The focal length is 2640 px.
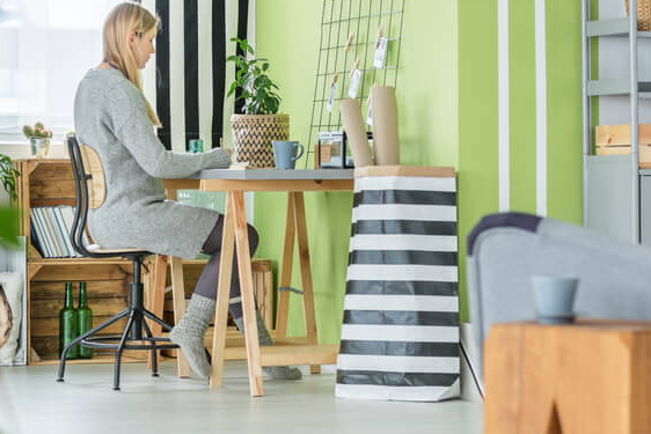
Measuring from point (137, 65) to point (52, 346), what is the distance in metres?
2.24

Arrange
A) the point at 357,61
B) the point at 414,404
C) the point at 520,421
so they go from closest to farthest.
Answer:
the point at 520,421
the point at 414,404
the point at 357,61

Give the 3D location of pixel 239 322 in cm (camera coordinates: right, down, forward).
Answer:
(-32, 39, 981)

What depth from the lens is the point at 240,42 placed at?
37.1 feet

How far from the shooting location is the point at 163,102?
12687mm

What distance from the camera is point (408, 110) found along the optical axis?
9927 millimetres

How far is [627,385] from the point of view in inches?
142

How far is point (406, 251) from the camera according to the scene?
8879 millimetres

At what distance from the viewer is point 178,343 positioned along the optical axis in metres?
9.70

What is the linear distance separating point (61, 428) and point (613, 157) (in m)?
2.34

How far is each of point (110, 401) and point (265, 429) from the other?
1544 millimetres

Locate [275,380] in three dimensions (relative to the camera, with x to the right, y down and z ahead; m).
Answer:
(-0.20, 0.64, 10.32)

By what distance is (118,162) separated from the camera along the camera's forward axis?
978 centimetres

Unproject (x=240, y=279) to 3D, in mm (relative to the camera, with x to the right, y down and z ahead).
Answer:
(-301, 221, 9334)

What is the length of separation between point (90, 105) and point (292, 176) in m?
0.90

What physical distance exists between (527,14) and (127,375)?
241 centimetres

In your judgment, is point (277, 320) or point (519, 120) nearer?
point (519, 120)

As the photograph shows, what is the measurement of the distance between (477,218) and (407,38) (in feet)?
3.50

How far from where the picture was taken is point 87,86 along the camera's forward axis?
975 cm

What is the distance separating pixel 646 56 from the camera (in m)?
9.43

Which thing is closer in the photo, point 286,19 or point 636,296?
point 636,296

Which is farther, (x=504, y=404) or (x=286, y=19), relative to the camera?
(x=286, y=19)

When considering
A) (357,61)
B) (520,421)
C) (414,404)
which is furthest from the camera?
(357,61)
